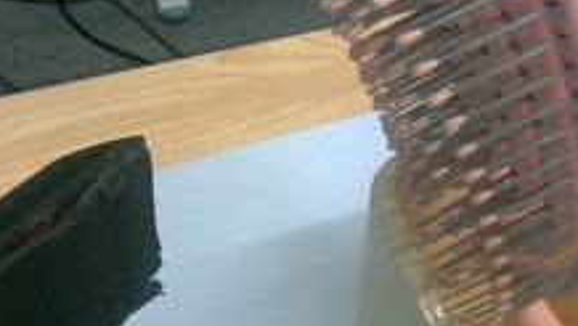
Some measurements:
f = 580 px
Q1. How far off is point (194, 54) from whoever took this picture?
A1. Its depth is about 1.255 meters.

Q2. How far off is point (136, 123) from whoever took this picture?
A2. Its depth is about 0.335 meters.

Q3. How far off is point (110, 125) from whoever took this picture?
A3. Its depth is about 0.334 meters.

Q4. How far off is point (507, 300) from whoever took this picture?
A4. Its depth is about 0.109 meters.

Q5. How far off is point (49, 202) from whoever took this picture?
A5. Its depth is about 0.073 meters.

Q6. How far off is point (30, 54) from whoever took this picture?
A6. Its depth is about 1.260 meters.

